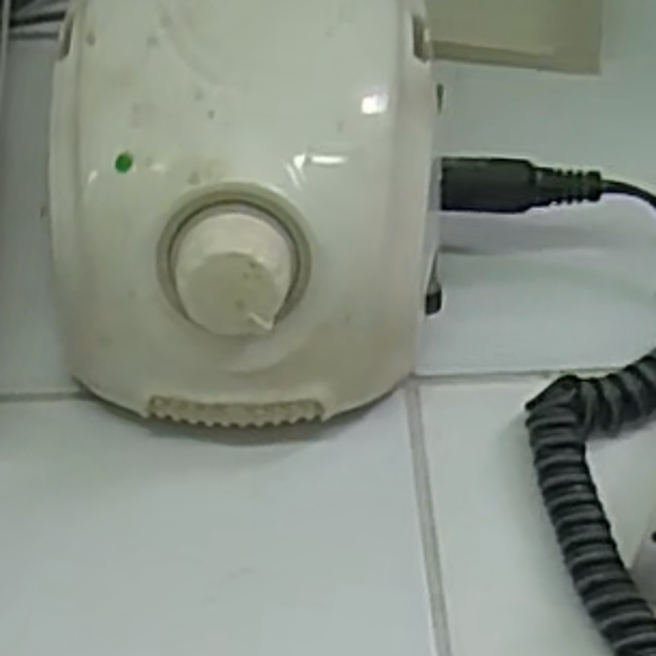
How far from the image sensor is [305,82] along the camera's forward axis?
1.032 feet

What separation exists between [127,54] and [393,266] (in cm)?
8.6

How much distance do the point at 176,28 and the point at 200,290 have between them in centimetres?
7.1

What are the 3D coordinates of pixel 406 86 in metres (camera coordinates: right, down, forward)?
(0.020, -0.062, 0.331)

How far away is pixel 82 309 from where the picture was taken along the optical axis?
0.322 metres

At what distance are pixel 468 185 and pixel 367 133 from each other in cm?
5.7

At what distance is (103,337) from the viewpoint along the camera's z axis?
1.056 feet

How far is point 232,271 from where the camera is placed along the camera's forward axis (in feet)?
0.964

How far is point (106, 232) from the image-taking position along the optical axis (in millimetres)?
311

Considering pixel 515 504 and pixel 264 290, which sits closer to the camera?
pixel 264 290

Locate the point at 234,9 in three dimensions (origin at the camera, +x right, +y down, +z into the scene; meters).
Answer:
(-0.024, -0.080, 0.321)

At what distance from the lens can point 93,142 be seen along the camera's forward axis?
315 mm

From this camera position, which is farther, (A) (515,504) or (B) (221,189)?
(A) (515,504)

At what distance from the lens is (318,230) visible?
31.2cm

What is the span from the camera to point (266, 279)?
0.970 ft

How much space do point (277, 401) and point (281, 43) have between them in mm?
90

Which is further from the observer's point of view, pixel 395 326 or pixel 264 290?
pixel 395 326

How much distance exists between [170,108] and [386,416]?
10.3 cm

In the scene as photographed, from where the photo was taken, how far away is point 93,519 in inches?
12.61

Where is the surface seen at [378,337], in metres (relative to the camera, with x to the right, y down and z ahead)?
(0.013, 0.003, 0.325)

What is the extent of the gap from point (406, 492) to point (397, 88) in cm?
10.5
